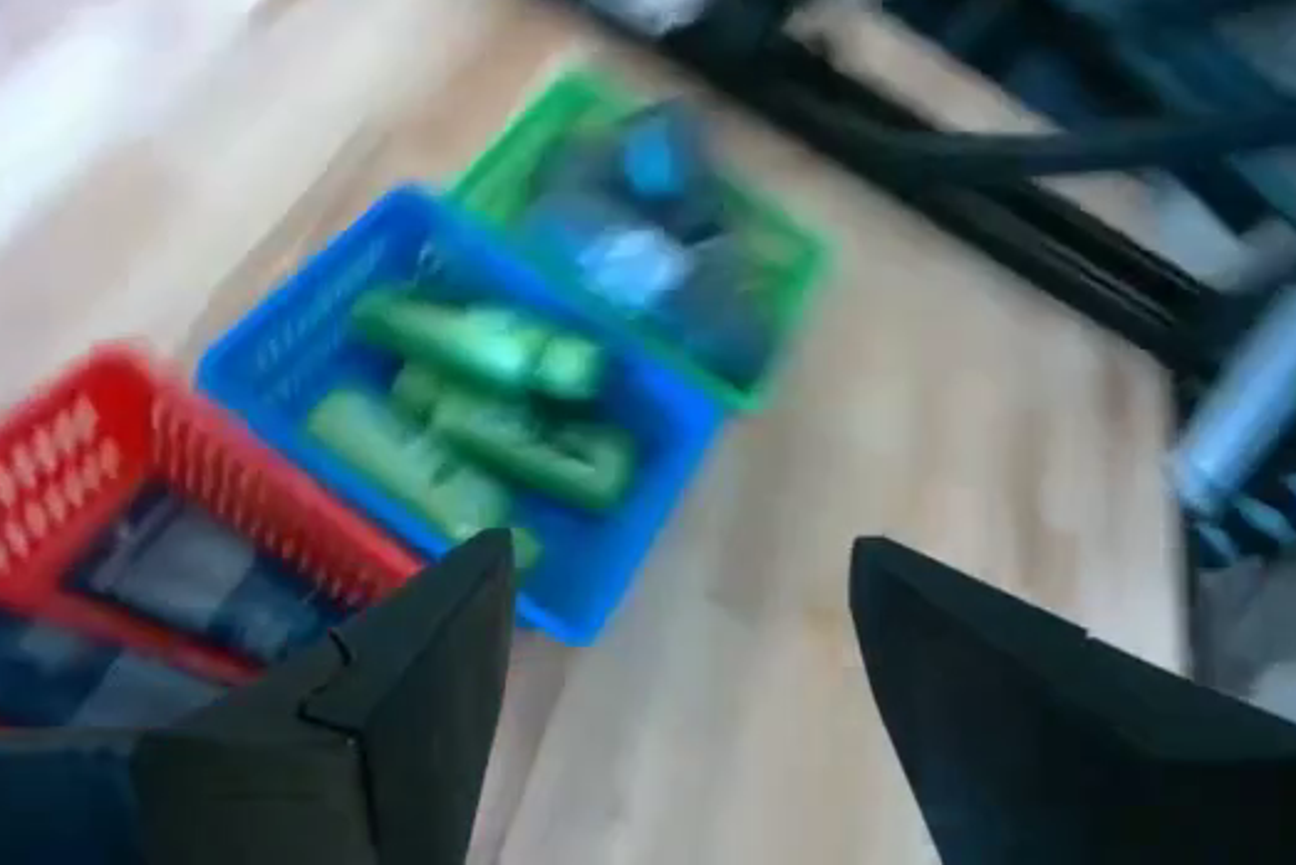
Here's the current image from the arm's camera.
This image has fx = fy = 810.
What's the distance between the green bottle seen at [491, 343] and the blue basket seen at [288, 355]? Answer in a sentence.
I'd say 0.073 m.
Roughly how long would you say the green bottle seen at [491, 343] is? Tell me briefly.
Somewhere around 0.098 m.
How far from the camera would you say the blue basket is? Tell me briefly.
Looks like 0.281 m.
